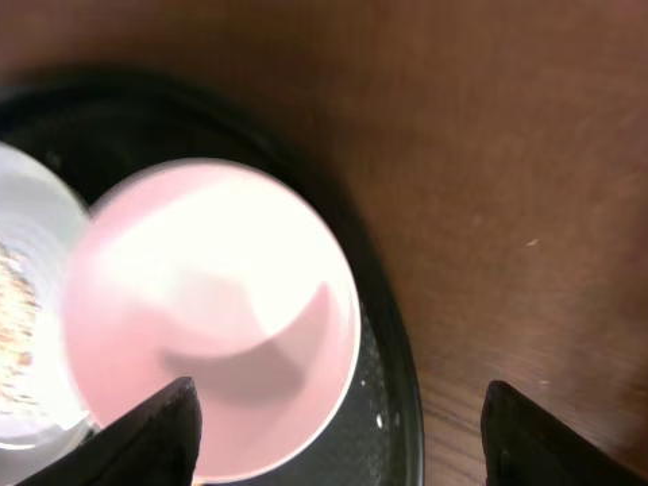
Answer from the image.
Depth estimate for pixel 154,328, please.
0.209 metres.
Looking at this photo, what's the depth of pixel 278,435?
0.168 metres.
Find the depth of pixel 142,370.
0.197 metres.
